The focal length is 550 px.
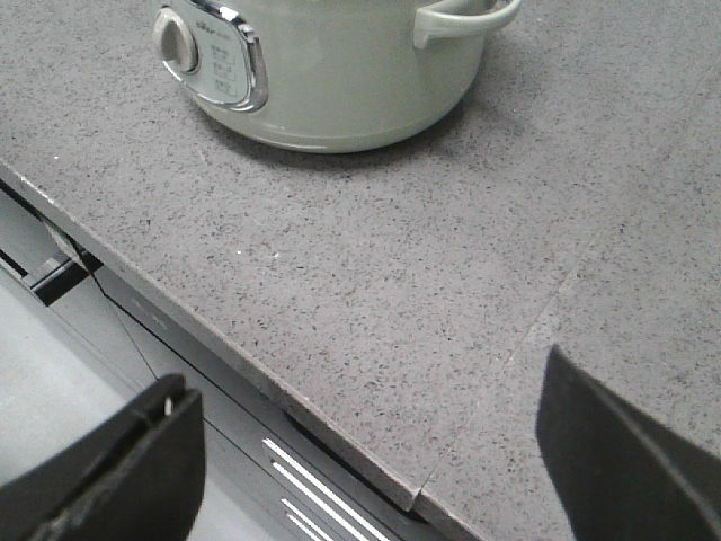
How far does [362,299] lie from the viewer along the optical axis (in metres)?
0.35

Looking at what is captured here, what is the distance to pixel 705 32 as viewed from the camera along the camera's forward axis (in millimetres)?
542

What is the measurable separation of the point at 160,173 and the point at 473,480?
29.0 centimetres

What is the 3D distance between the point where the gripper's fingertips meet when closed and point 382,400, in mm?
197

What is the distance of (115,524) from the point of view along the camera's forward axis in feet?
0.26

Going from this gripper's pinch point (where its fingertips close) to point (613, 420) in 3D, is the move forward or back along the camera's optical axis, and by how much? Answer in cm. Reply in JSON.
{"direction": "back", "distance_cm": 2.9}

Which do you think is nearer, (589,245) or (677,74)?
(589,245)

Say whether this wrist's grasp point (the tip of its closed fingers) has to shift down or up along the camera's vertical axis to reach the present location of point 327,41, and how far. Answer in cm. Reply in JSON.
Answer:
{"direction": "up", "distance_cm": 15.5}

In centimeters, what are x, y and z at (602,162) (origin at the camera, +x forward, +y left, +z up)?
(42.7, -18.7, 7.2)

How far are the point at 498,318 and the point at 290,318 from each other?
5.03 inches

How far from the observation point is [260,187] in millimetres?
396

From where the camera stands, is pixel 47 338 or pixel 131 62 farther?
pixel 47 338

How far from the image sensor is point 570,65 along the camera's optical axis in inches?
19.66

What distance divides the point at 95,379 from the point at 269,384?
1.05 meters

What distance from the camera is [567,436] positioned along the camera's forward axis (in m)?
0.10

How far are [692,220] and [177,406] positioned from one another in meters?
0.40

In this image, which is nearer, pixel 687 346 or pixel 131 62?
pixel 687 346

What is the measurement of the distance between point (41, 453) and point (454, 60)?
114.6 centimetres

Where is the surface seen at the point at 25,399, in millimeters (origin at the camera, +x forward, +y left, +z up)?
(1179, 699, -300)

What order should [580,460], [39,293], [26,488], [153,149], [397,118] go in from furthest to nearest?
[39,293], [153,149], [397,118], [580,460], [26,488]

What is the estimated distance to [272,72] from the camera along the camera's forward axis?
1.103 ft

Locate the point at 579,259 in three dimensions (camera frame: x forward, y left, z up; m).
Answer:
(0.371, -0.148, -0.002)

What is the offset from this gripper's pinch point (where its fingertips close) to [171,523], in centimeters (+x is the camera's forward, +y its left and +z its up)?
(-1.7, 3.6, -1.5)

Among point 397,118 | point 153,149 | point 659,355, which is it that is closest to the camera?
point 659,355

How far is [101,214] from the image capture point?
0.38 metres

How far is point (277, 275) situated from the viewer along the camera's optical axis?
35.3cm

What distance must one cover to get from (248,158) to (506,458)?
0.877ft
